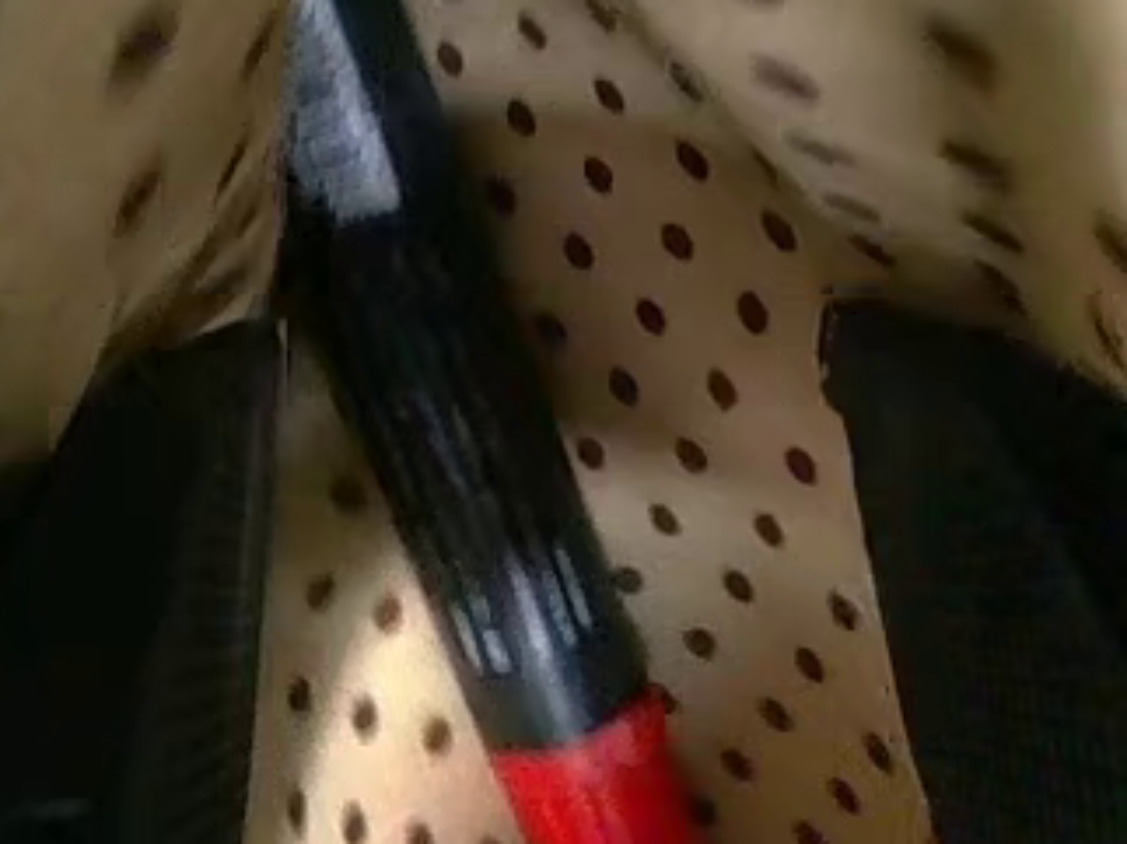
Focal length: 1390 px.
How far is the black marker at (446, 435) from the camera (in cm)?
12.2
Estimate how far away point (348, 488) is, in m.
0.13
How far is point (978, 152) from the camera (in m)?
0.07
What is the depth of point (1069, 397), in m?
0.08
